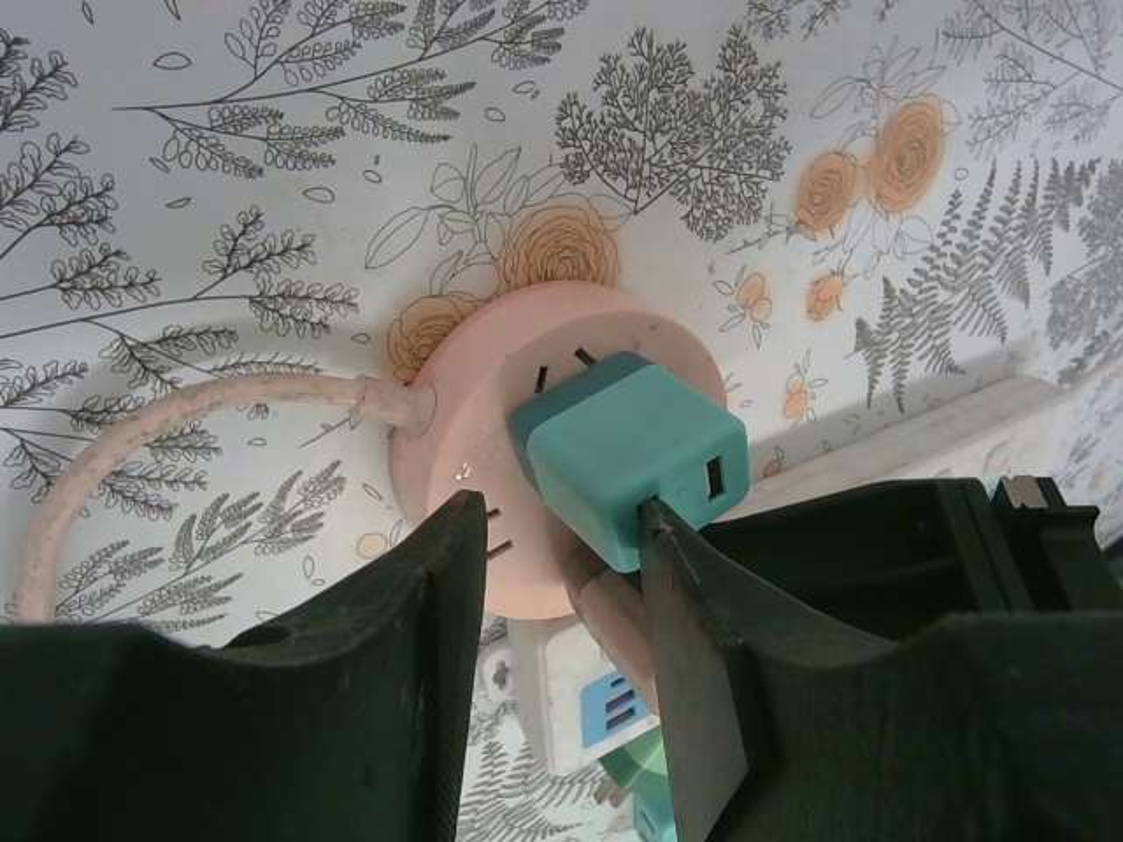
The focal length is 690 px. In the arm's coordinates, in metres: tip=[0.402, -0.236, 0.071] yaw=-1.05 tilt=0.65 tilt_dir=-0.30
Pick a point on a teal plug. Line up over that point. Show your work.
Teal plug: pixel (629, 439)
Going straight down, the gripper lands at: (550, 498)
Gap right in the image ≈ 0.015 m
Gap up in the image ≈ 0.016 m
Image right, in the arm's axes = (cos(yaw), sin(yaw)) = (cos(-1.05), sin(-1.05)) = (0.498, -0.867)
Image up, in the arm's axes = (-sin(yaw), cos(yaw)) = (0.867, 0.498)
Move = gap right × image right + gap up × image up = 0.015 × (0.498, -0.867) + 0.016 × (0.867, 0.498) = (0.021, -0.005) m
New position = tip + move = (0.402, -0.236) + (0.021, -0.005) = (0.423, -0.241) m
Distance to move = √(0.021² + (-0.005)²) = 0.022 m
Lined up before the move (within 0.02 m)? 0.022 ≥ 0.02, so no
